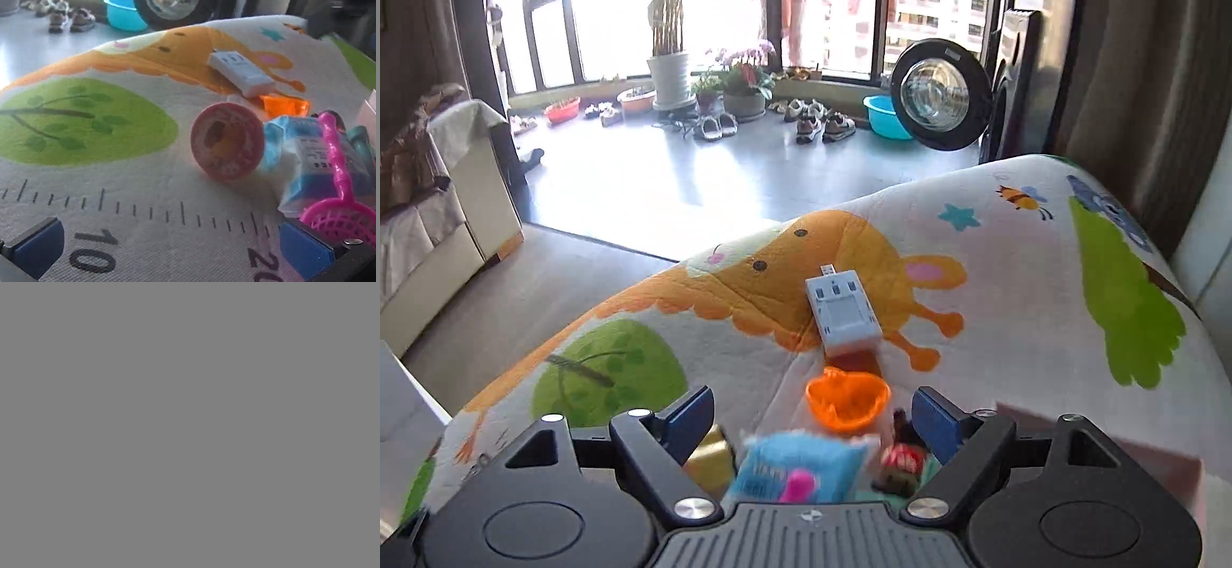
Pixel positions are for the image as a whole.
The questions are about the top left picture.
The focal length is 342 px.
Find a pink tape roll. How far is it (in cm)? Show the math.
Location: (227, 141)
Edge pixels: (201, 111), (254, 170)
Size in the image = √((254 − 201)² + (170 − 111)²) = 79 px
Actual size ≈ 5.6 cm
Distance from the camera = focal length × actual size ÷ size in the image = 342 × 5.6 ÷ 79 = 24.2 cm
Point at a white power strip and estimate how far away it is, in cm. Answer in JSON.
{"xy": [240, 70], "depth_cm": 39.7}
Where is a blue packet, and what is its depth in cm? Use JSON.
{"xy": [320, 157], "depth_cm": 22.7}
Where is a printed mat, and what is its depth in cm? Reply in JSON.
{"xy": [88, 247], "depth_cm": 17.0}
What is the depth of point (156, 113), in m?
0.31
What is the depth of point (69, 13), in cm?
212.8
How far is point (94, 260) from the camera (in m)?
0.16
